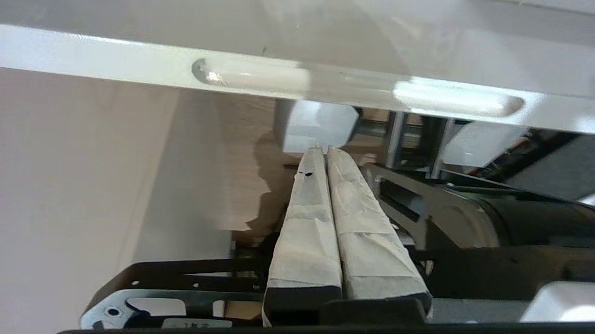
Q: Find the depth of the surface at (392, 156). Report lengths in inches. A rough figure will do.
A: Roughly 26 in from the viewpoint.
